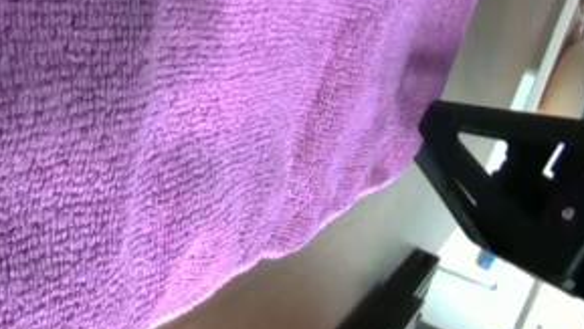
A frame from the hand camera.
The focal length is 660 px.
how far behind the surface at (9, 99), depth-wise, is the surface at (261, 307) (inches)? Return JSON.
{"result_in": 6.9}
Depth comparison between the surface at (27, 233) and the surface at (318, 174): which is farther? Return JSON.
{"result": "surface at (318, 174)"}
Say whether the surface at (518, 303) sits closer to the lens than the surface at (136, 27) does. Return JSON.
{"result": false}
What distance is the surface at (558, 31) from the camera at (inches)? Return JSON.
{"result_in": 45.7}
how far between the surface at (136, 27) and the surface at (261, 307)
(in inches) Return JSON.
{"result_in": 6.8}
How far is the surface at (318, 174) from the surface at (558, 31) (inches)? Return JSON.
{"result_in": 41.5}
